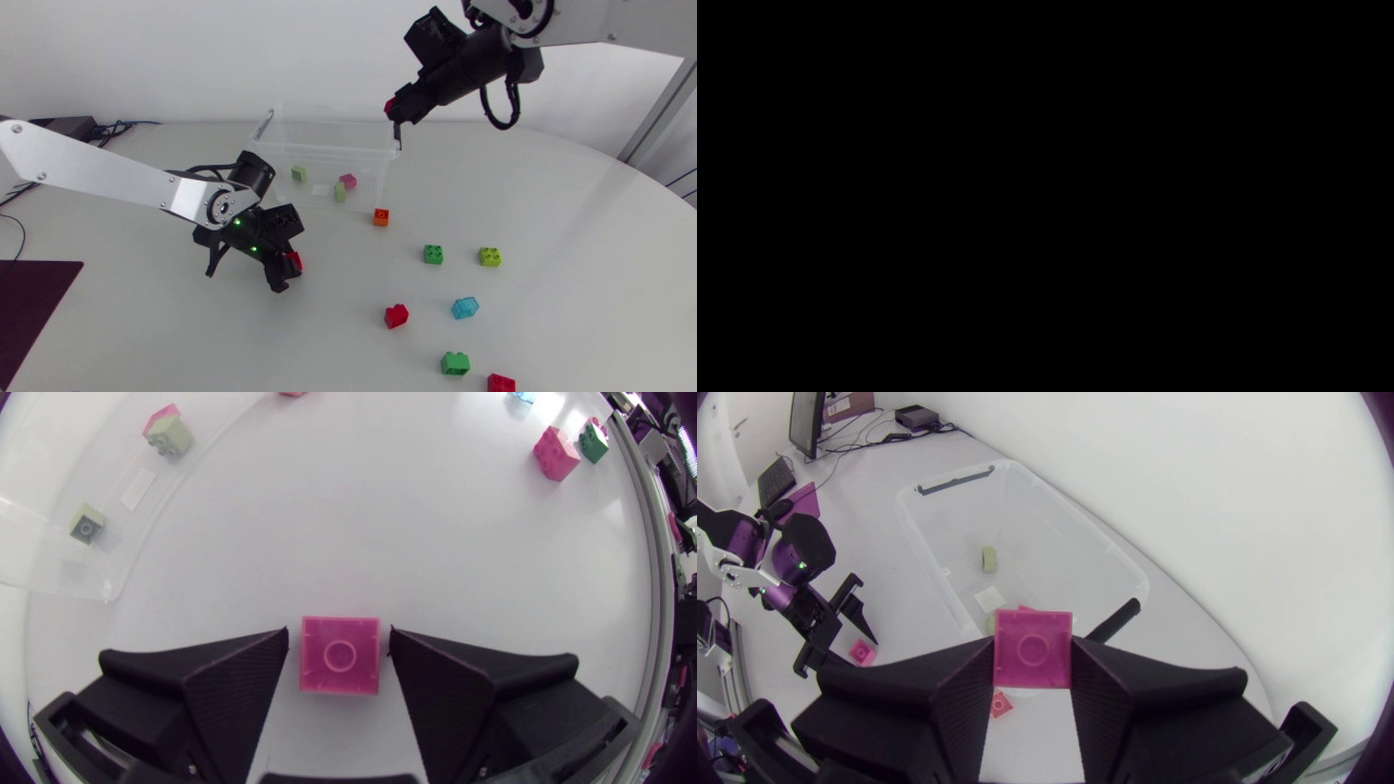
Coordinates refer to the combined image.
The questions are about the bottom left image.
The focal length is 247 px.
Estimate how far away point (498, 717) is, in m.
0.036
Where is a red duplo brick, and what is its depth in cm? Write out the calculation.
Position in the image: (340, 654)
Edges: (299, 654), (379, 656)
Span in pixels = √((379 − 299)² + (656 − 654)²) = 80 px
Actual span ≈ 3.2 cm
Depth = focal length × actual span / span in pixels = 247 × 3.2 / 80 = 9.9 cm
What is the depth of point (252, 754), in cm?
6.6
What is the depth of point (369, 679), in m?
0.091
